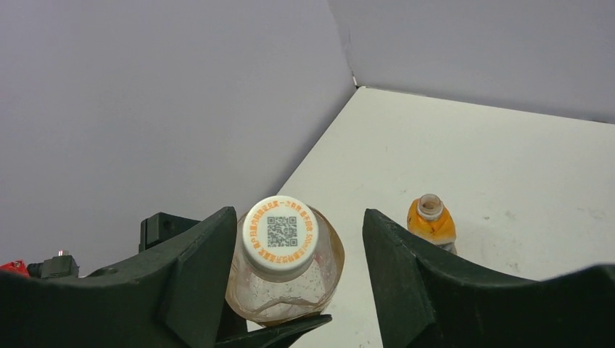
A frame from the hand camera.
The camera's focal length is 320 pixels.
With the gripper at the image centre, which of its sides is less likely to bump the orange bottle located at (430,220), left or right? left
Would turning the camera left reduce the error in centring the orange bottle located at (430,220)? no
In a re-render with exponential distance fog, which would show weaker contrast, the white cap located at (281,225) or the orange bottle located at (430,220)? the orange bottle
